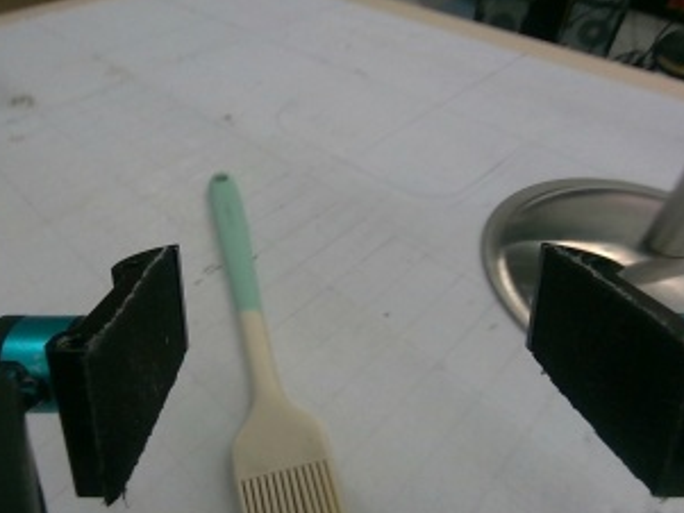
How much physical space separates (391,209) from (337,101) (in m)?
0.128

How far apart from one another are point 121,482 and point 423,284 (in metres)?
0.174

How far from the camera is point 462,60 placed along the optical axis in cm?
41.6

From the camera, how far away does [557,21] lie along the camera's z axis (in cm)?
163.8

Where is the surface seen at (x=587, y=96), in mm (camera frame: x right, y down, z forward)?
(179, -118, 374)

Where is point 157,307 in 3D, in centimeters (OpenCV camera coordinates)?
(-3.4, 0.9, 8.9)

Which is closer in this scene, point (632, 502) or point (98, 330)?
point (98, 330)

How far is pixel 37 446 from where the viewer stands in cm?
16.5

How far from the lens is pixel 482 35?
0.459 metres

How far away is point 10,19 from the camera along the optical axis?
47.2 cm

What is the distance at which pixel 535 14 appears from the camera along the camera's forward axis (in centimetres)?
154.3

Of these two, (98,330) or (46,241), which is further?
(46,241)

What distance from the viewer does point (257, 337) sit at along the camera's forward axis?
20.3 centimetres

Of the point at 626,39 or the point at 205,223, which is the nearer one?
the point at 205,223

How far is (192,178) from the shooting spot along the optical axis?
0.282 metres

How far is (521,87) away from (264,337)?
0.292 m

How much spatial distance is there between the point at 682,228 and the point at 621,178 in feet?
0.310

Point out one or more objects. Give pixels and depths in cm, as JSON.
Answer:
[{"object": "brush", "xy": [264, 368], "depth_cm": 19.3}]
